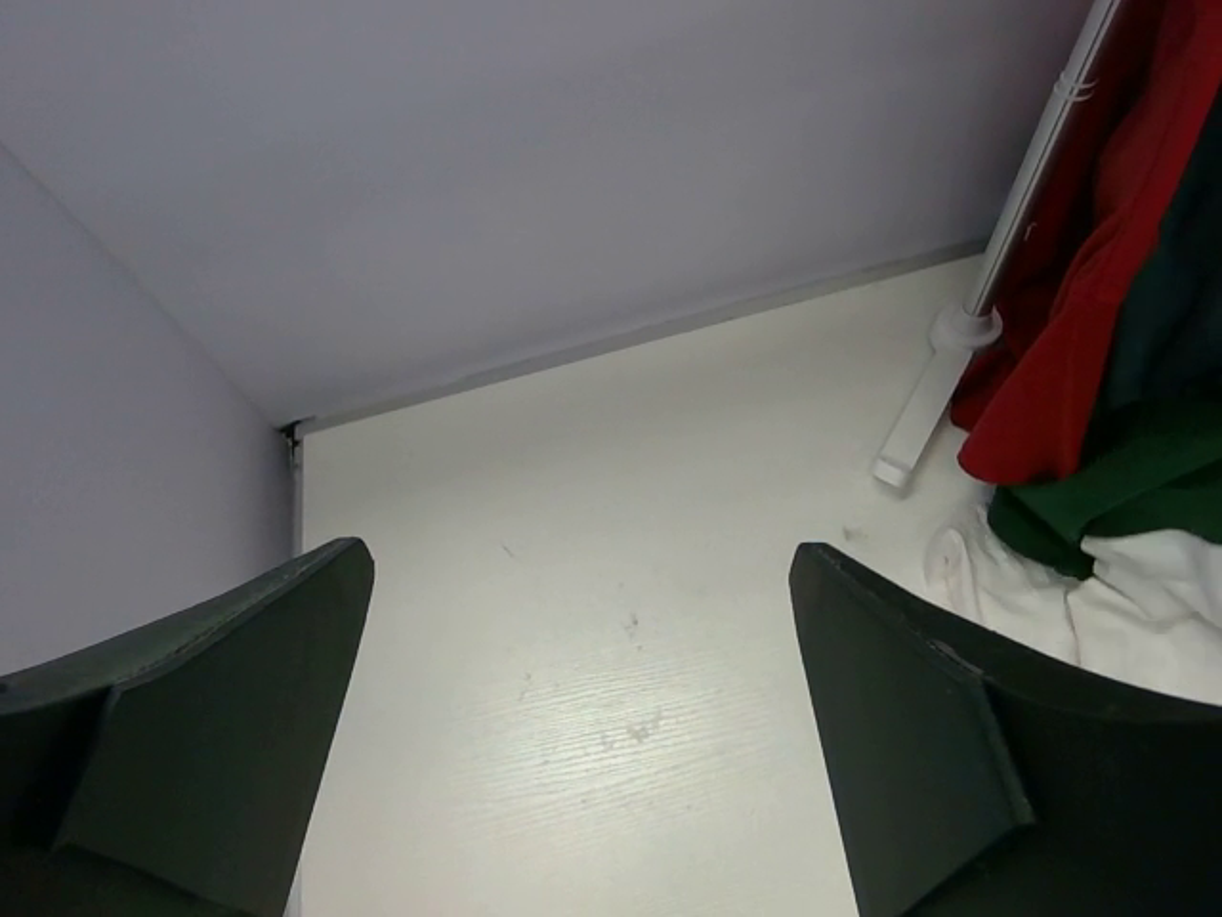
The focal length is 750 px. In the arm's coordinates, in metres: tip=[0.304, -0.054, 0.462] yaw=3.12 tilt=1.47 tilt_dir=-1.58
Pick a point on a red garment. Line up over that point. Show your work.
Red garment: at (1028, 392)
Going straight down, the gripper lands at: (694, 845)
Gap right in the picture ≈ 0.235 m
Gap up in the picture ≈ 0.231 m
Picture right, in the arm's axes = (cos(yaw), sin(yaw)) = (cos(3.12), sin(3.12)) = (-1.000, 0.022)
Picture up, in the arm's axes = (-sin(yaw), cos(yaw)) = (-0.022, -1.000)
Move = gap right · picture right + gap up · picture up = 0.235 · (-1.000, 0.022) + 0.231 · (-0.022, -1.000) = (-0.240, -0.226) m
Target = tip + move = (0.304, -0.054) + (-0.240, -0.226) = (0.064, -0.280) m
Length of the move = √((-0.240)² + (-0.226)²) = 0.330 m
Lined up before the move (within 0.02 m)? 0.330 ≥ 0.02, so no
